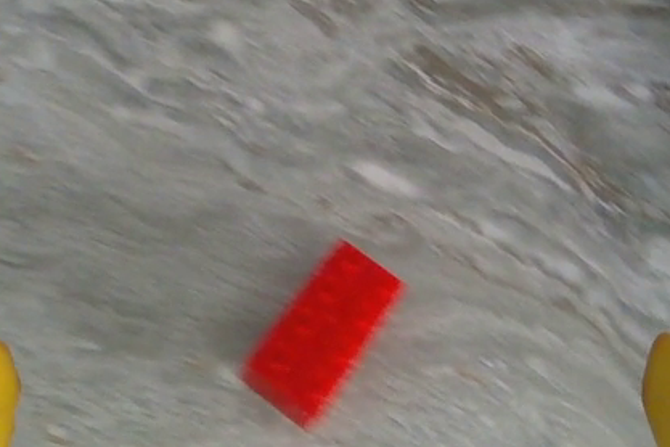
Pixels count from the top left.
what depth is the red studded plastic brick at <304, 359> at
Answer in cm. around 22.0 cm
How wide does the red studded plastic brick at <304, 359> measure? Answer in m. around 0.031 m
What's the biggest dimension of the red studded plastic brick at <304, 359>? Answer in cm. around 6.3 cm
